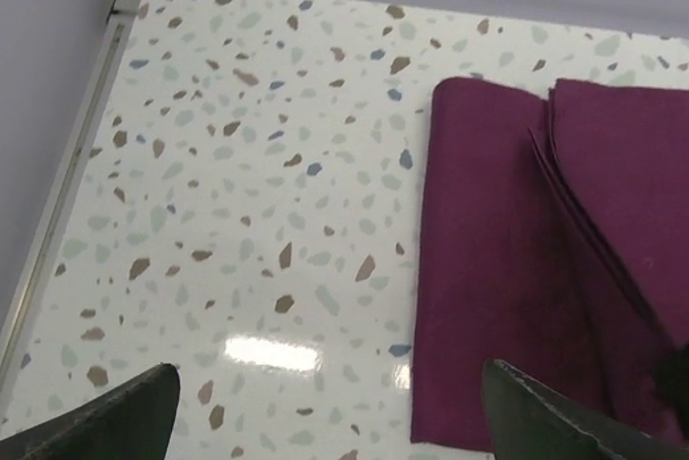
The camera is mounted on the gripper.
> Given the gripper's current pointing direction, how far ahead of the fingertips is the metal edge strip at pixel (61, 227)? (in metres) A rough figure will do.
Estimated 0.29 m.
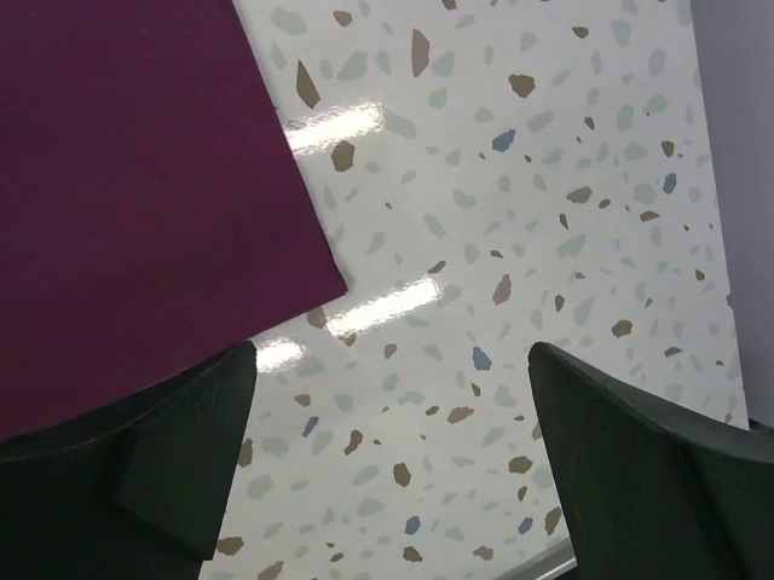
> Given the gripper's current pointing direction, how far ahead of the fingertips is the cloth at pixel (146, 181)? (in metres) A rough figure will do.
Estimated 0.14 m.
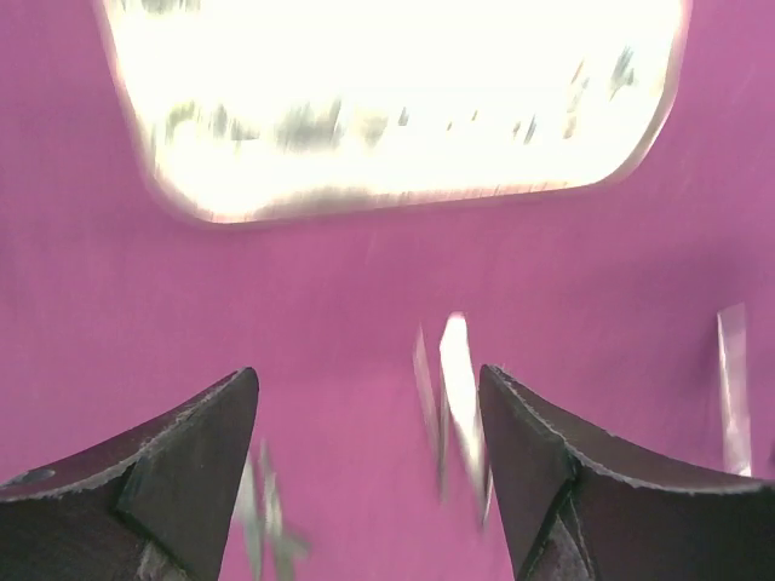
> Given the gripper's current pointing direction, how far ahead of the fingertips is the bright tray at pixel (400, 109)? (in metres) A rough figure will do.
Estimated 0.13 m.
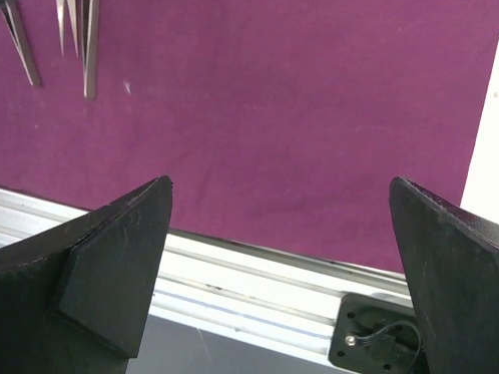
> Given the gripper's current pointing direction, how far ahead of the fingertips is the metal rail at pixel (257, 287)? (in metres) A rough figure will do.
Estimated 0.04 m.
